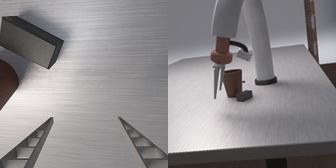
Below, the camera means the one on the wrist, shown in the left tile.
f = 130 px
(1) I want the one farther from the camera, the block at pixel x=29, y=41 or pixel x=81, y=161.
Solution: pixel x=81, y=161
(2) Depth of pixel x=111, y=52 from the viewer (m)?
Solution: ~0.140 m
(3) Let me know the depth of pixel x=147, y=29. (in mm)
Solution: ~126 mm
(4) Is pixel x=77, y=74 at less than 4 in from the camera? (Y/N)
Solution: N
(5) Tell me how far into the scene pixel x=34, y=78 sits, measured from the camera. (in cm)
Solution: ~16.8 cm
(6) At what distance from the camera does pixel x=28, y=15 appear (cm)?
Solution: ~13.3 cm
